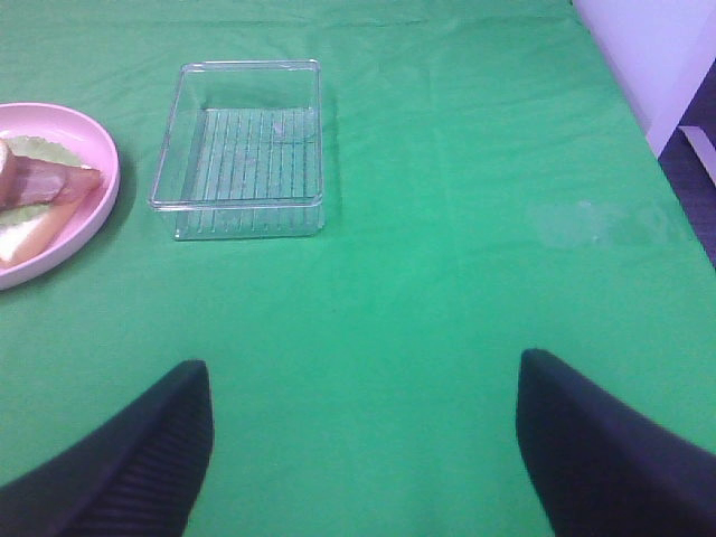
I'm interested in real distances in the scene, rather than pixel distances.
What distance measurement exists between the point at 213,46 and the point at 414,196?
323mm

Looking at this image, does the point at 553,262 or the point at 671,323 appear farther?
the point at 553,262

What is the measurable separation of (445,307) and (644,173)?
0.250 m

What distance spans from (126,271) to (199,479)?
36.6 cm

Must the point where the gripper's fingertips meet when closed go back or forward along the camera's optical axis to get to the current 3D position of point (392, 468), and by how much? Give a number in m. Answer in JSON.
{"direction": "forward", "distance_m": 0.228}

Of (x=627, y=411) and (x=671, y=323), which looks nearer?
(x=627, y=411)

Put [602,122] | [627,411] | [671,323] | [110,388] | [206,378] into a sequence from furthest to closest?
[602,122] → [671,323] → [110,388] → [206,378] → [627,411]

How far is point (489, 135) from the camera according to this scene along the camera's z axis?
557 millimetres

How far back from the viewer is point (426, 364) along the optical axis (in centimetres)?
39.4

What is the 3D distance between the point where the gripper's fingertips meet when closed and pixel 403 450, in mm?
255

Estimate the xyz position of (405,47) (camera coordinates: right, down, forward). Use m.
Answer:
(0.056, -0.235, 0.656)

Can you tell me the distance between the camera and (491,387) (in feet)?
1.256

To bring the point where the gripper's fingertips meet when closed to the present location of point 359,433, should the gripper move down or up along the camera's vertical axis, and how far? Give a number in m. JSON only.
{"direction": "down", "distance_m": 0.088}

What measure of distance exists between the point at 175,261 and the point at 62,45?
36.3 centimetres

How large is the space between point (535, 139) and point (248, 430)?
1.262ft

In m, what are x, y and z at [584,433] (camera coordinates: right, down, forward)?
(0.037, 0.030, 0.091)

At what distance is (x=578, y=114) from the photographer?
1.906 feet

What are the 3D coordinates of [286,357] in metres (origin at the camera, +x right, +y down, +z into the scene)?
(-0.050, 0.077, 0.396)

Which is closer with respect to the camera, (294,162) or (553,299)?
(553,299)

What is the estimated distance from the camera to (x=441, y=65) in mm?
634

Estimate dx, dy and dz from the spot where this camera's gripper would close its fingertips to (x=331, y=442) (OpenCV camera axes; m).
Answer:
(-0.017, 0.092, 0.237)

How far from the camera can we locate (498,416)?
0.369 m

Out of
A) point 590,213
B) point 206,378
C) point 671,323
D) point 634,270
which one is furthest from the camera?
point 590,213

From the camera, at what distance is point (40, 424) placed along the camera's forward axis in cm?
36.3

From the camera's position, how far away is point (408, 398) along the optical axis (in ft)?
1.237

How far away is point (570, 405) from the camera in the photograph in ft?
0.313

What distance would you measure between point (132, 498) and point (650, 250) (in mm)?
472
